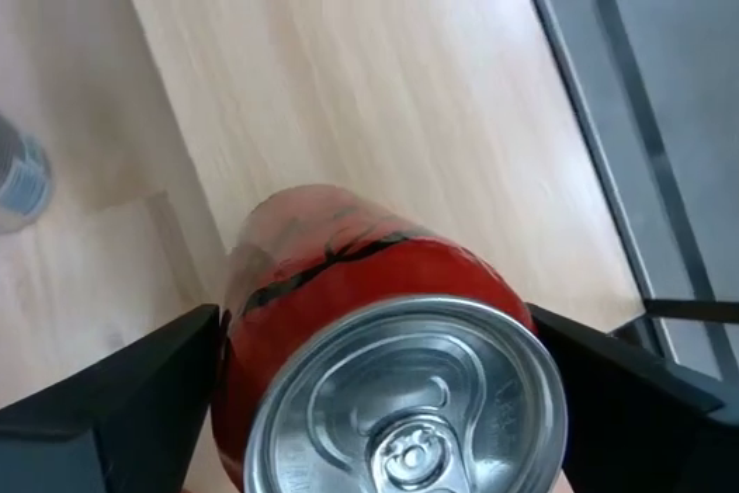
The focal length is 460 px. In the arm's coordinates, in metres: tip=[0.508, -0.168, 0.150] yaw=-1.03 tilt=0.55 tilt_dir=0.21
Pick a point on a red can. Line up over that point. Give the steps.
Red can: pixel (377, 379)
Spot straight below the gripper: (377, 326)
Error right in the image ≈ -0.010 m
Error up in the image ≈ -0.009 m
Image right, in the arm's axes = (cos(yaw), sin(yaw)) = (cos(-1.03), sin(-1.03)) = (0.515, -0.857)
Image up, in the arm's axes = (-sin(yaw), cos(yaw)) = (0.857, 0.515)
Move = error right × image right + error up × image up = -0.010 × (0.515, -0.857) + (-0.009) × (0.857, 0.515) = (-0.013, 0.004) m
Target = tip + move = (0.508, -0.168) + (-0.013, 0.004) = (0.495, -0.164) m
Distance to move = √((-0.013)² + 0.004²) = 0.014 m
Lined up before moving (within 0.02 m)? 0.014 < 0.02, so yes
